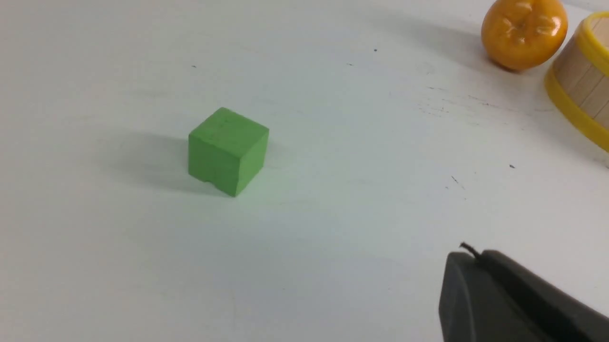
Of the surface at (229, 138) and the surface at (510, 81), the surface at (510, 81) is lower.
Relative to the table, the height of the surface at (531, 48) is 0.037 m.
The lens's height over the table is 0.201 m.
